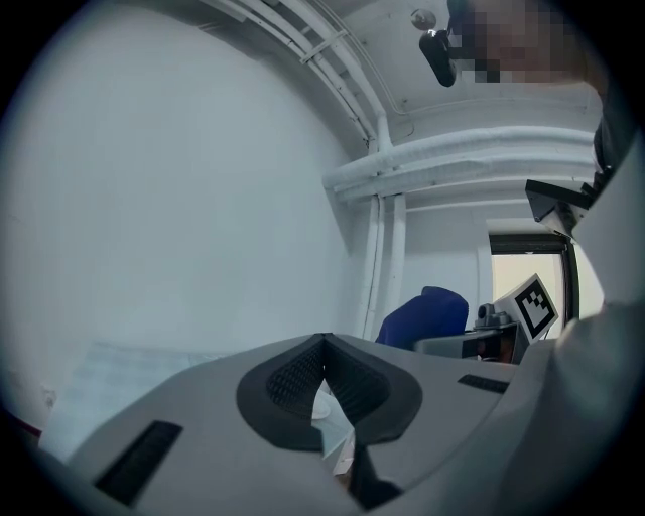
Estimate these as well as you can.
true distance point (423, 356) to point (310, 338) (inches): 3.0
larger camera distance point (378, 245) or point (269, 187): point (378, 245)
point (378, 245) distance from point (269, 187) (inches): 32.2
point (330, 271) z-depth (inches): 48.2
